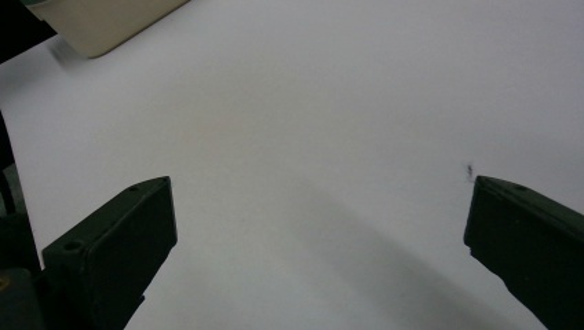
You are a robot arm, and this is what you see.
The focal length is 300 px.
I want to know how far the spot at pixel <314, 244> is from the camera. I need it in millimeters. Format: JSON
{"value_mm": 152}
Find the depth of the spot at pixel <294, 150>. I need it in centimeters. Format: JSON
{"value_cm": 19.5}
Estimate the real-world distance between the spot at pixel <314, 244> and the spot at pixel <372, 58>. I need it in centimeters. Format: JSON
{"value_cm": 15.5}
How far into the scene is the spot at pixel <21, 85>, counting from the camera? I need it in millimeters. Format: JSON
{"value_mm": 395}
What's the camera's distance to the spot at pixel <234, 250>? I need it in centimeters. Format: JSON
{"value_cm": 16.2}
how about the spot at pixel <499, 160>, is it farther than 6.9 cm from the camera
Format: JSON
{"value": true}
